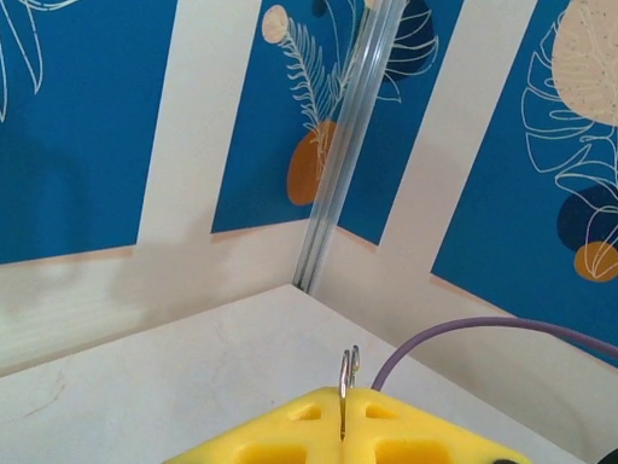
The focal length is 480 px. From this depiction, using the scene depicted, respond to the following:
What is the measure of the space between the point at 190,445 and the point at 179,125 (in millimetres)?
372

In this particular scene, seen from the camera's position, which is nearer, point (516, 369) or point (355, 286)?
point (516, 369)

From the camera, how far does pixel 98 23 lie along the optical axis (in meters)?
0.476

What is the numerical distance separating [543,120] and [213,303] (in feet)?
1.956

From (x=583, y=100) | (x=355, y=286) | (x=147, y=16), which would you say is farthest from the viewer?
(x=355, y=286)

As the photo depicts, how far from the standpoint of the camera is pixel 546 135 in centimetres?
69.3

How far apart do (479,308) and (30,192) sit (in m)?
0.658

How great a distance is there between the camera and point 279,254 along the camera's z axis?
2.939ft

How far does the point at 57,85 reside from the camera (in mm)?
471

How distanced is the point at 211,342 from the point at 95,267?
0.192 meters

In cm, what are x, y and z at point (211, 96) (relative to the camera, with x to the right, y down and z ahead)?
(-12.4, -17.5, 62.0)

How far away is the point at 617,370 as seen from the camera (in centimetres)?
66.6

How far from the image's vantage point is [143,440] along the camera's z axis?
1.632ft

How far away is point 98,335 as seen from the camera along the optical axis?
634 millimetres

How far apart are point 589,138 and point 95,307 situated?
0.713 meters

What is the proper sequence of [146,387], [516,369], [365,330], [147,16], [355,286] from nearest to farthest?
[147,16] → [146,387] → [516,369] → [365,330] → [355,286]

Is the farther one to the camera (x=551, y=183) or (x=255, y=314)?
(x=255, y=314)

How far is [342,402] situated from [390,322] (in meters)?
0.828

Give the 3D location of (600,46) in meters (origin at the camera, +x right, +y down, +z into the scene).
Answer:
(0.409, -0.261, 0.639)

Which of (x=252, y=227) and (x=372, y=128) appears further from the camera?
(x=372, y=128)

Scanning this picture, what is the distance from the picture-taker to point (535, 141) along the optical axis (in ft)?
2.307

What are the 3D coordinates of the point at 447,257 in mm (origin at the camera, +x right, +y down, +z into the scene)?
(239, 45, 806)

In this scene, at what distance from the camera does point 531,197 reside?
71.5cm
